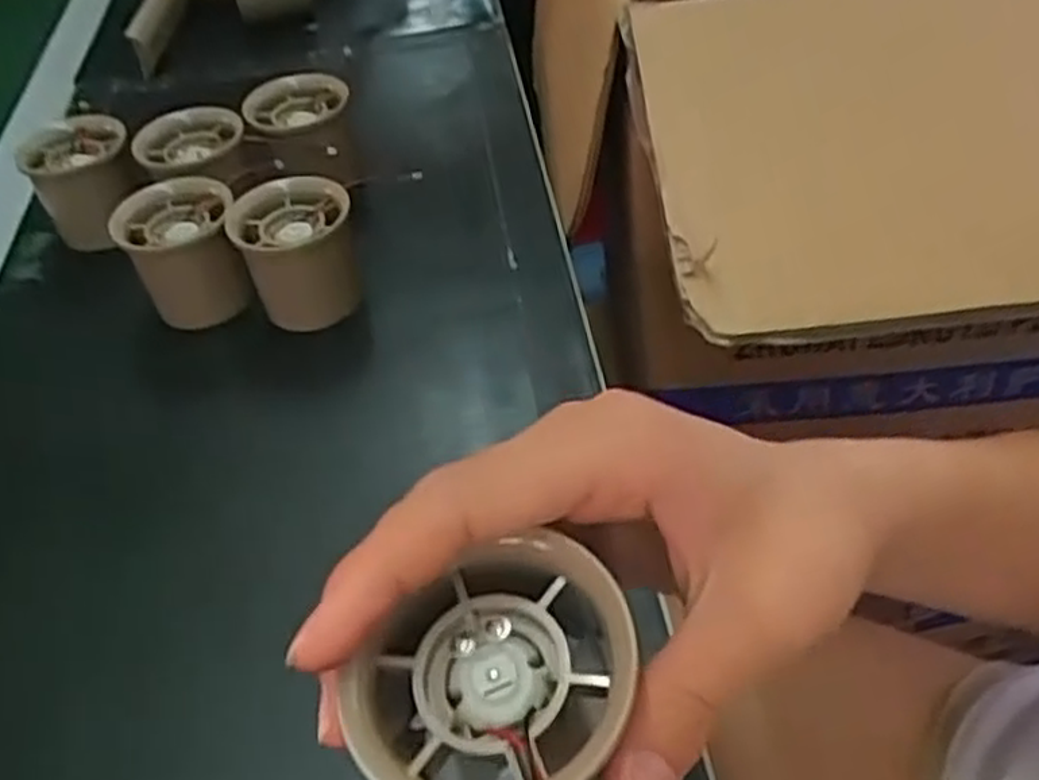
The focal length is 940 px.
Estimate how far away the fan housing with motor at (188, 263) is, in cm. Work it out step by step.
Opposite edges: (169, 178), (201, 330)
Actual span ≈ 7.6 cm
Apparent span = √((201 - 169)² + (330 - 178)²) = 155 px
Distance = focal length · actual span / apparent span = 940 · 7.6 / 155 = 46.1 cm
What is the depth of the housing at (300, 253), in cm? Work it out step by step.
Opposite edges: (294, 176), (294, 332)
Actual span ≈ 7.5 cm
Apparent span = 332 - 176 = 156 px
Distance = focal length · actual span / apparent span = 940 · 7.5 / 156 = 45.2 cm
